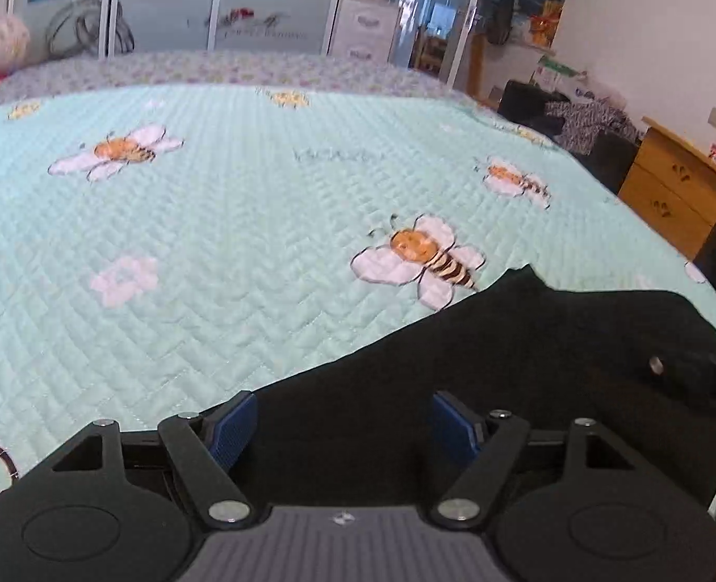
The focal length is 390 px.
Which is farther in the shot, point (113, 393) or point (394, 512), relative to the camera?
point (113, 393)

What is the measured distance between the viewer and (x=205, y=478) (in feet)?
0.22

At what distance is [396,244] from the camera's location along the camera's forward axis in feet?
1.11

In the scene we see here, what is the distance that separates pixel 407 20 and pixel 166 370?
2762mm

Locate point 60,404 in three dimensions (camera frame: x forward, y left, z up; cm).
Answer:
(15.7, 16.0, -6.0)

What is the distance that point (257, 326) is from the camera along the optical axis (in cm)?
23.5

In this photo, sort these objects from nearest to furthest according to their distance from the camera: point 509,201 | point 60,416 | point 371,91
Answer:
point 60,416
point 509,201
point 371,91

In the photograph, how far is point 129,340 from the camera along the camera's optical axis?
0.665ft

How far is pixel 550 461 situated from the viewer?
85 mm

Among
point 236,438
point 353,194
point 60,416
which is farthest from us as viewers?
point 353,194

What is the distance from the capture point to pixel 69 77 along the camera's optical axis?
0.77 meters

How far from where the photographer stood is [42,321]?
0.631 ft

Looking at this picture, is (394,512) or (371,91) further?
(371,91)

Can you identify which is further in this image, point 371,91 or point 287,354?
point 371,91

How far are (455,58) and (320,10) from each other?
97.4 centimetres

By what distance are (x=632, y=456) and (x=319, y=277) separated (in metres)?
0.24

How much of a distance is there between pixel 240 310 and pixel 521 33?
2.93 m

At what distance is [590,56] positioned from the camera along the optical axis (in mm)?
1665

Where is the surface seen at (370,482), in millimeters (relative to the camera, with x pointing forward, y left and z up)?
(149, -6, -80)

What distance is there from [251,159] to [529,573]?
1.489 ft

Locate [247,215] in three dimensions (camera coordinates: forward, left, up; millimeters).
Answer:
(330, 97, 67)

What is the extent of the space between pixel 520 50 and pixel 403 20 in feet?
2.82

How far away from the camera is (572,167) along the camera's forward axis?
2.399 feet
